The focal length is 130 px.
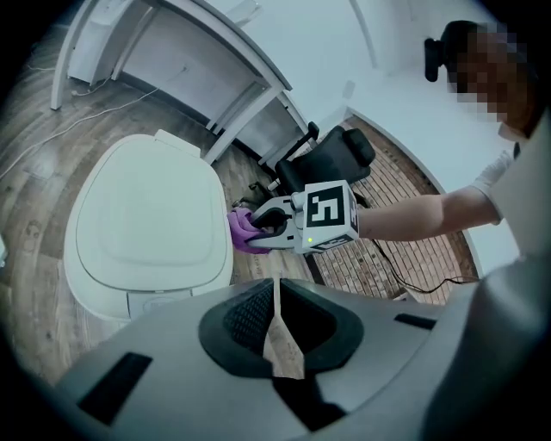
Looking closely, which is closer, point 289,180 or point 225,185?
point 289,180

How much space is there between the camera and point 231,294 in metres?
0.073

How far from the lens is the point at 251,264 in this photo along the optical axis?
72.6 centimetres

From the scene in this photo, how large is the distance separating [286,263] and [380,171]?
121.0 centimetres

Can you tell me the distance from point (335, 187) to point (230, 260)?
0.176 m

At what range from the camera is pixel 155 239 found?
0.108 metres

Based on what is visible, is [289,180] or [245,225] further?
[289,180]

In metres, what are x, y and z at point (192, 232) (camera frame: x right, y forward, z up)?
(-0.106, 0.148, -0.023)

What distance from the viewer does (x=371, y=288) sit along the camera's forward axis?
0.877 meters

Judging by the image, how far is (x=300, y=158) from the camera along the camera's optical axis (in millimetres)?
1023

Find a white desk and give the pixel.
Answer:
[244,52]

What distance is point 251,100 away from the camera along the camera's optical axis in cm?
102.6

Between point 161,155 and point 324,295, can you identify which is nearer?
point 324,295

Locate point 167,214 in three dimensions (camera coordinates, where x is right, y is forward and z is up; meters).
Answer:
(-0.132, 0.132, 0.000)

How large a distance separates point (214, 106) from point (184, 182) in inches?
54.32

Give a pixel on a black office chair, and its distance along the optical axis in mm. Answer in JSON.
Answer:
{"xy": [332, 158], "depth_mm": 991}

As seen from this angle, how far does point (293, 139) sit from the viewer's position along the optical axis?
1.525 metres

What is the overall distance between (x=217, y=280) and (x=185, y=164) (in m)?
0.196

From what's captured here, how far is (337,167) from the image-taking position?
1.002m
